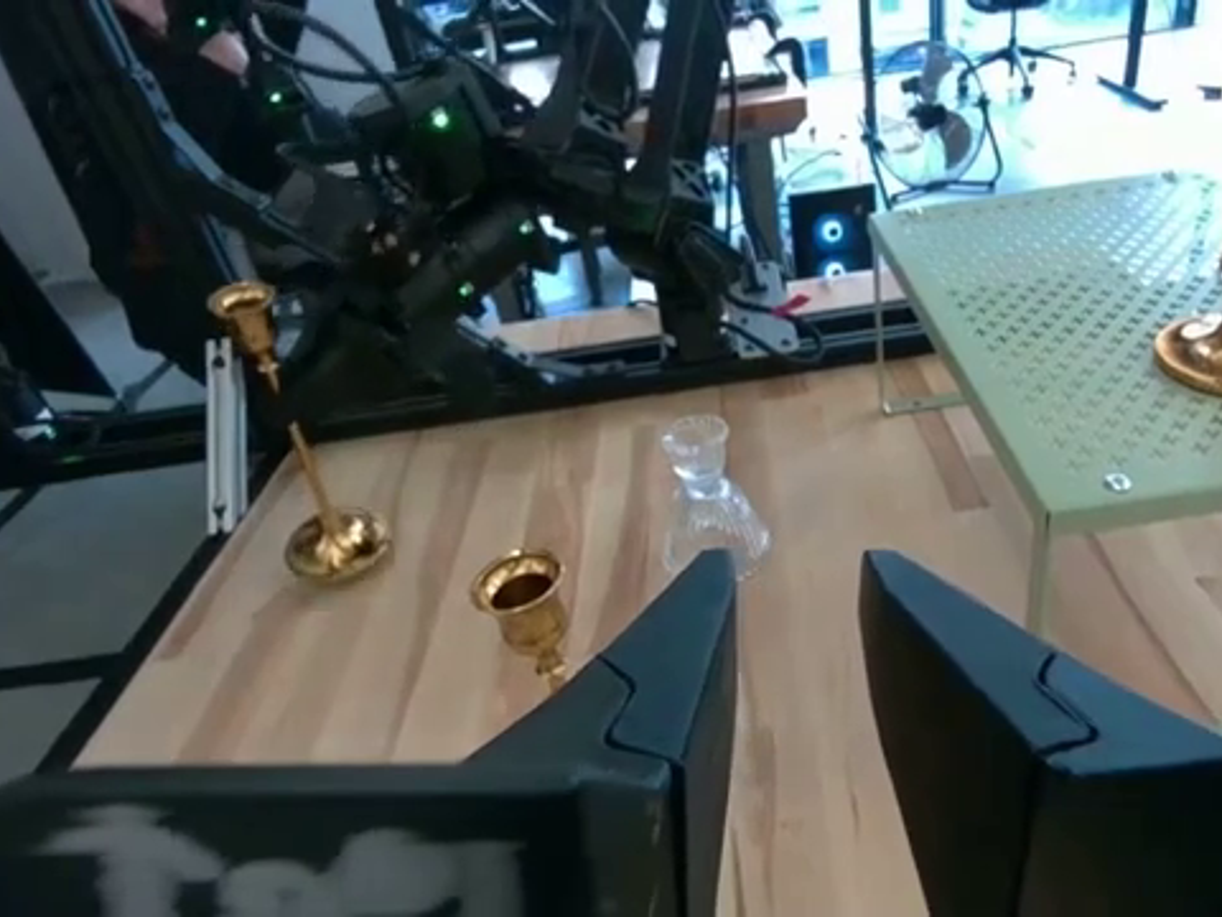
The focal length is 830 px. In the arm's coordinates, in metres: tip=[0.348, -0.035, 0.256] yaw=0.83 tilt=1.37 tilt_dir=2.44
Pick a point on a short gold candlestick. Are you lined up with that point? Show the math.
Short gold candlestick: pixel (518, 584)
Going straight down, the gripper lands: below the picture
Gap right in the picture ≈ -0.108 m
Gap up in the picture ≈ 0.142 m
Picture right, in the arm's axes = (cos(yaw), sin(yaw)) = (cos(0.83), sin(0.83)) = (0.675, 0.738)
Picture up, in the arm's axes = (-sin(yaw), cos(yaw)) = (-0.738, 0.675)
Move = gap right · picture right + gap up · picture up = -0.108 · (0.675, 0.738) + 0.142 · (-0.738, 0.675) = (-0.178, 0.016) m
New position = tip + move = (0.348, -0.035) + (-0.178, 0.016) = (0.170, -0.019) m
Distance to move = √((-0.178)² + 0.016²) = 0.179 m
Lined up (within 0.02 m)? 0.179 ≥ 0.02, so no
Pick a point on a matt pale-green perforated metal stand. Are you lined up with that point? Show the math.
Matt pale-green perforated metal stand: pixel (1042, 276)
Going straight down, the gripper lands: below the picture
Gap right in the picture ≈ 0.136 m
Gap up in the picture ≈ 0.346 m
Picture right, in the arm's axes = (cos(yaw), sin(yaw)) = (cos(0.83), sin(0.83)) = (0.675, 0.738)
Picture up, in the arm's axes = (-sin(yaw), cos(yaw)) = (-0.738, 0.675)
Move = gap right · picture right + gap up · picture up = 0.136 · (0.675, 0.738) + 0.346 · (-0.738, 0.675) = (-0.164, 0.334) m
New position = tip + move = (0.348, -0.035) + (-0.164, 0.334) = (0.184, 0.299) m
Distance to move = √((-0.164)² + 0.334²) = 0.372 m
Lined up (within 0.02 m)? 0.372 ≥ 0.02, so no
